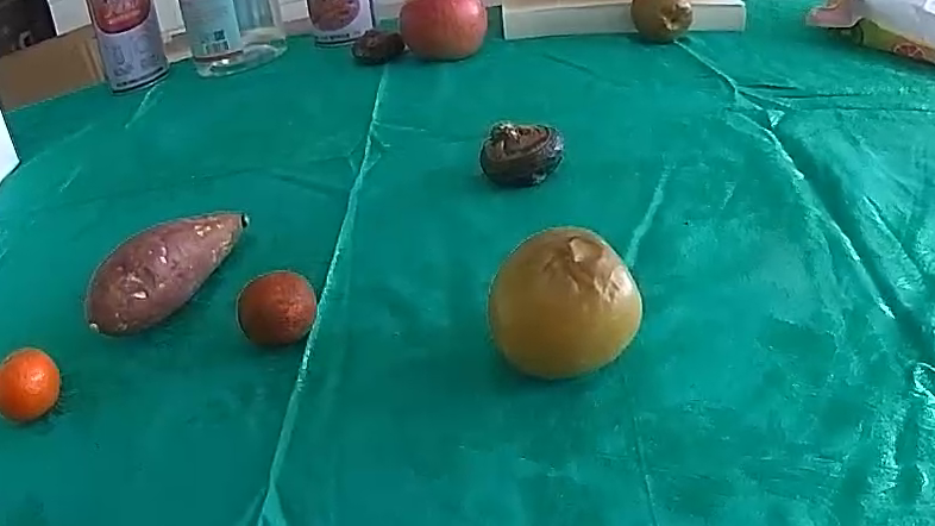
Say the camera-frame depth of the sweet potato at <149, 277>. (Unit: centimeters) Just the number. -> 27.8
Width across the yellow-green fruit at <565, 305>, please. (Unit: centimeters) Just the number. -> 5.0
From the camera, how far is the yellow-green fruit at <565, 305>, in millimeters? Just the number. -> 233
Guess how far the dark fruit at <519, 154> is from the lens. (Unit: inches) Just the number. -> 13.8
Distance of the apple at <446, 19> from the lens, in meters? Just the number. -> 0.498
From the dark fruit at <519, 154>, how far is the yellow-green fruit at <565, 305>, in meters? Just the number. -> 0.147
